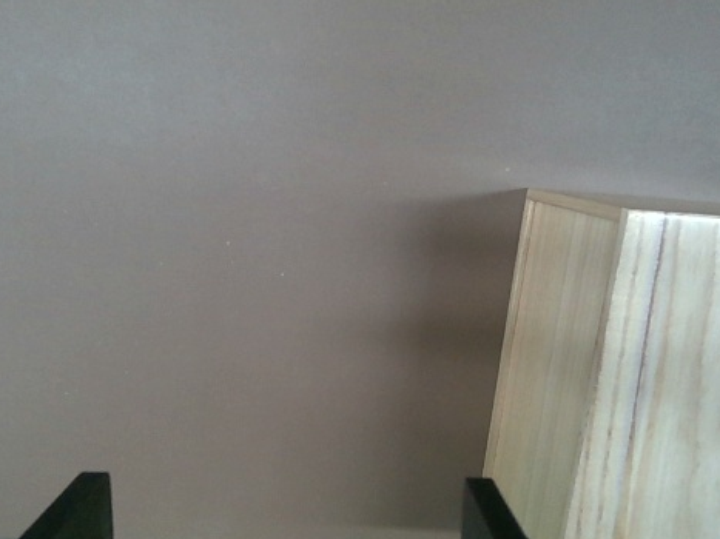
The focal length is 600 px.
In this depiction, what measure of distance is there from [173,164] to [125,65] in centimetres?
10.7

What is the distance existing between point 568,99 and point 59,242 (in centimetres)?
55.4

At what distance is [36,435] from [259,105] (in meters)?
0.451

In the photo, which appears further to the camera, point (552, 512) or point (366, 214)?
point (366, 214)

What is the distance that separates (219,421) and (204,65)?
38.6 cm

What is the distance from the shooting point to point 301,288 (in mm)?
648

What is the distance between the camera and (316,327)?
2.157 ft

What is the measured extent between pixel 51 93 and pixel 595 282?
54.4cm

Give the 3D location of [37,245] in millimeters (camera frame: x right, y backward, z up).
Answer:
(-344, -618, 26)

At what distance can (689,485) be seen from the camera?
48.2 centimetres

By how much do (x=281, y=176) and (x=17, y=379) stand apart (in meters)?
0.375

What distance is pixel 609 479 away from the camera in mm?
477

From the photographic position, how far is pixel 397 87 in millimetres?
615

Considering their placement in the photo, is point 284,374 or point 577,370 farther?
point 284,374

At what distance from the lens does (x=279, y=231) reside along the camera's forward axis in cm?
63.5

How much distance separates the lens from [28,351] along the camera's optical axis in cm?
63.9

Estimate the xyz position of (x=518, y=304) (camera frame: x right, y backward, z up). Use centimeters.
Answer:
(16.8, -64.6, -3.7)

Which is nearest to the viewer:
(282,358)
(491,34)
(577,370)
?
(577,370)

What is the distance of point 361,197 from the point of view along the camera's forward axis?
63.4 cm

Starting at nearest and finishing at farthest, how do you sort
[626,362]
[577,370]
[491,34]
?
[626,362] → [577,370] → [491,34]

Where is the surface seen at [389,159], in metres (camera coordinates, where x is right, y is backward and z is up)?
(0.030, -0.628, 0.114)

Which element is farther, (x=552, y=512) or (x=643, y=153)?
(x=643, y=153)

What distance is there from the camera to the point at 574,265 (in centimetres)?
51.9
